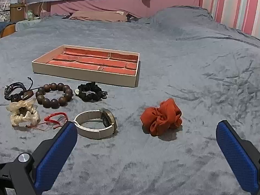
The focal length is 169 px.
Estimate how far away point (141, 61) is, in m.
0.680
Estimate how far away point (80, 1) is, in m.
1.895
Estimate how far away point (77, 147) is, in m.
0.244
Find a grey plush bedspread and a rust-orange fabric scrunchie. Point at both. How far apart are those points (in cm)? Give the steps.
Grey plush bedspread: pixel (199, 147), depth: about 27.2 cm
Rust-orange fabric scrunchie: pixel (161, 116), depth: about 29.7 cm
Gap across the image: about 8.8 cm
Depth gap = 29.7 - 27.2 = 2.5 cm
Straight-line distance = sqrt(gap across the image^2 + depth gap^2) = sqrt(8.8^2 + 2.5^2) = 9.1 cm
